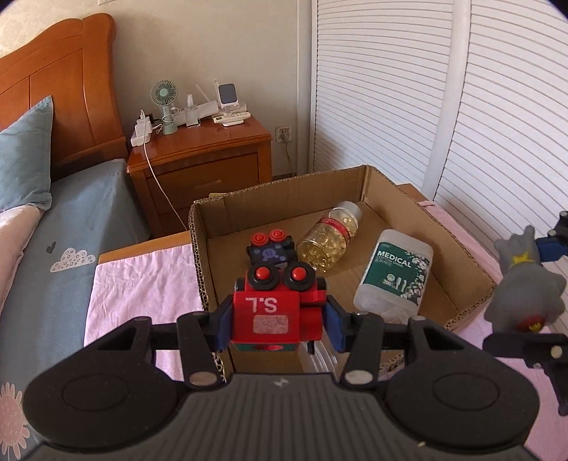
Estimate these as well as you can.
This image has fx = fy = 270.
straight-line distance the surface at [311, 134] to the surface at [166, 49] (cm): 81
the surface at [458, 134] distance to camera (cm): 47
depth reading for the surface at [448, 256] (cm): 24
the surface at [447, 135] distance from lens (cm): 50
